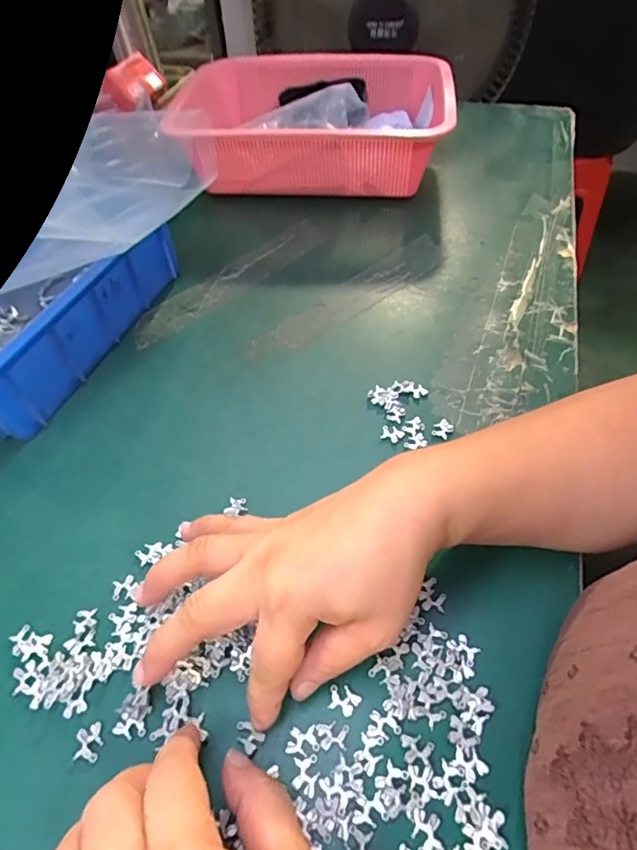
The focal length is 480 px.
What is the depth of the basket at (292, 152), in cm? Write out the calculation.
Opposite edges: (162, 126), (456, 126)
True span ≈ 33.3 cm
Apparent span = 456 - 162 = 294 px
Distance from the camera = focal length · true span / apparent span = 480 · 33.3 / 294 = 54.4 cm
